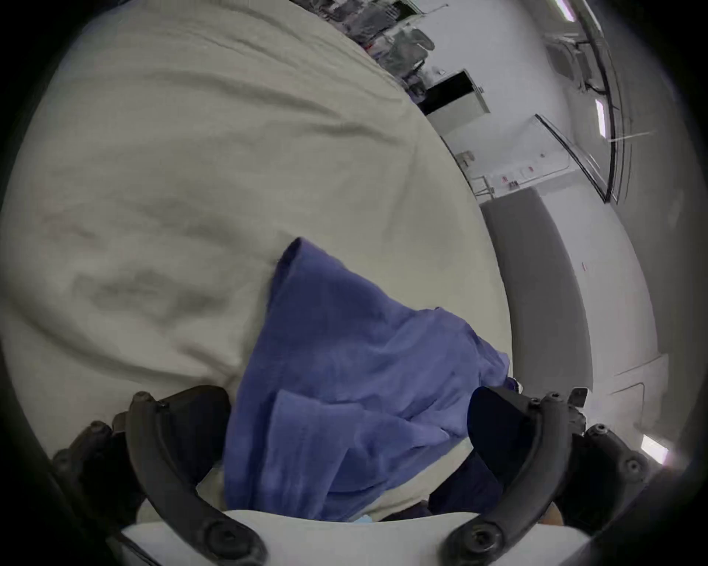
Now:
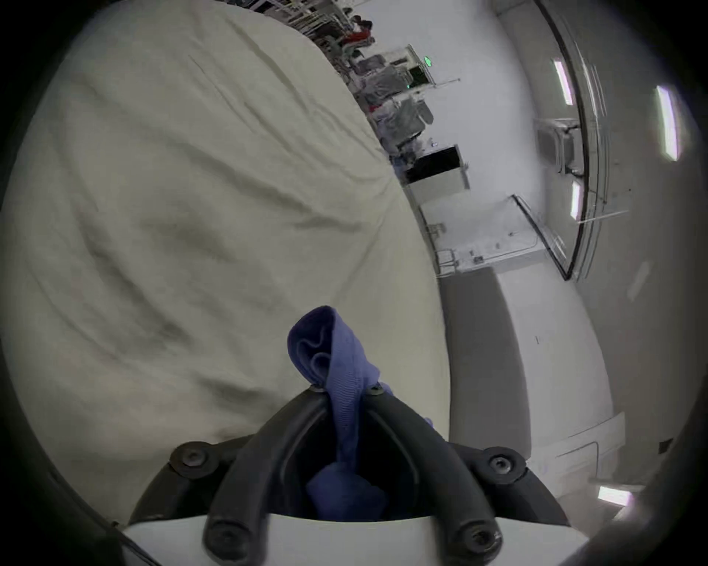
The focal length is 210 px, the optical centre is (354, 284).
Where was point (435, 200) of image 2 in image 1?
[456, 129]
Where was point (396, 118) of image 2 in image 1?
[393, 52]
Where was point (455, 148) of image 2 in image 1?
[464, 73]
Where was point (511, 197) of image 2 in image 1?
[535, 117]
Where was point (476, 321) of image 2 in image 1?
[527, 246]
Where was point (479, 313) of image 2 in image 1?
[529, 236]
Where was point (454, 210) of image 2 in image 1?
[479, 137]
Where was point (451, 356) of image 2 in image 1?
[507, 285]
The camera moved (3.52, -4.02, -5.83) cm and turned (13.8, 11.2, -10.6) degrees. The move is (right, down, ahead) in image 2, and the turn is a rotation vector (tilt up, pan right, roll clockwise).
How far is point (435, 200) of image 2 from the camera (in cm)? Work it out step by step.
Match in image 1: (456, 129)
Lens distortion: too large to triangulate
Depth ≈ 650.5 cm
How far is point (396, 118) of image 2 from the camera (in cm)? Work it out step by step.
Match in image 1: (393, 52)
Lens distortion: too large to triangulate
Depth ≈ 210.2 cm
